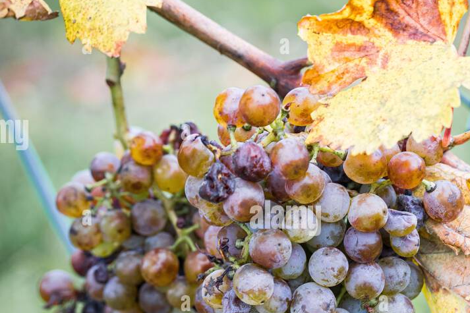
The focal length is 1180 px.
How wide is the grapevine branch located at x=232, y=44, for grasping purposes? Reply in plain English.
The grapevine branch located at x=232, y=44 has a width of 8 millimeters.
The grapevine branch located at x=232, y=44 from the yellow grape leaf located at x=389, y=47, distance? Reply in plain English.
Taking depth into account, the grapevine branch located at x=232, y=44 and the yellow grape leaf located at x=389, y=47 are 60 millimeters apart.
